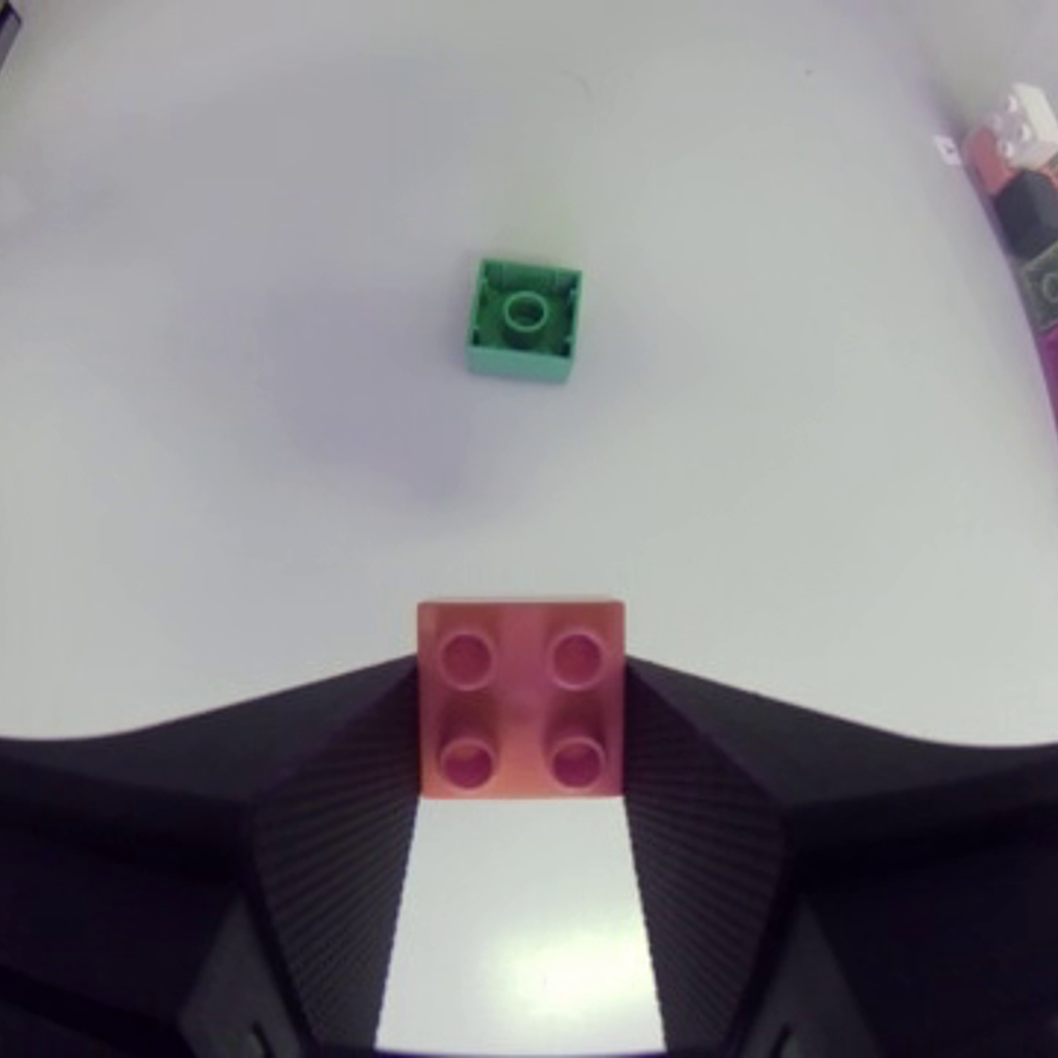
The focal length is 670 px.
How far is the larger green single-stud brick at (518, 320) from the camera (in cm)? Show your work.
True span ~ 3.3 cm
Edges: (471, 314), (573, 327)
Span in the image = sqrt((573 - 471)**2 + (327 - 314)**2) = 103 px
Distance from the camera = focal length * true span / span in the image = 670 * 3.3 / 103 = 21.5 cm
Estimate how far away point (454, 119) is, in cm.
23.3
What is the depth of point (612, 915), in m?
0.182
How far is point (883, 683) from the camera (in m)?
0.202
